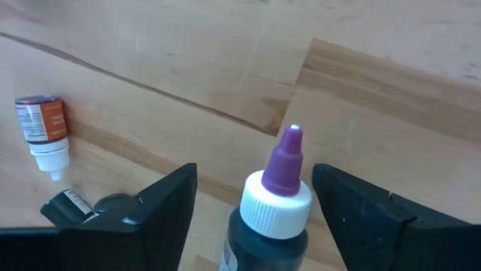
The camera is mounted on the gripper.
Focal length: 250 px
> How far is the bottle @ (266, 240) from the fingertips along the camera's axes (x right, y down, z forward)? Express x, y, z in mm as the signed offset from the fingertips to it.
-1, 19, -23
